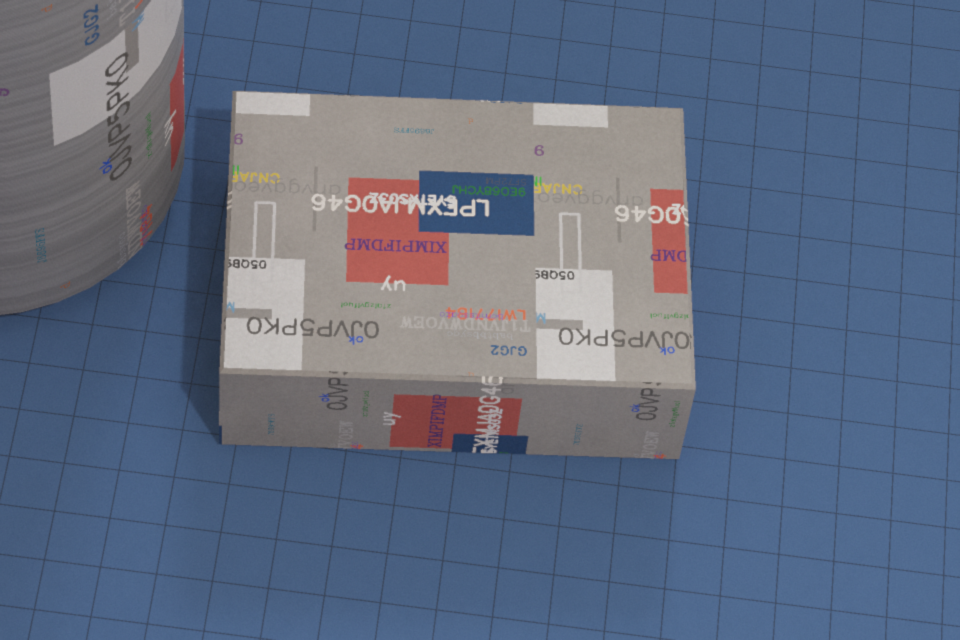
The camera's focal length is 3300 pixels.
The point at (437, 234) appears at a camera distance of 62.3 centimetres.
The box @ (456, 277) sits 61.8 centimetres from the camera.
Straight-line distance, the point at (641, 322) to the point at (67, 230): 10.9 centimetres.
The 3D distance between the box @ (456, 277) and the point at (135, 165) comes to 6.4 centimetres.
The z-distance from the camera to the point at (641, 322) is 61.5 centimetres.
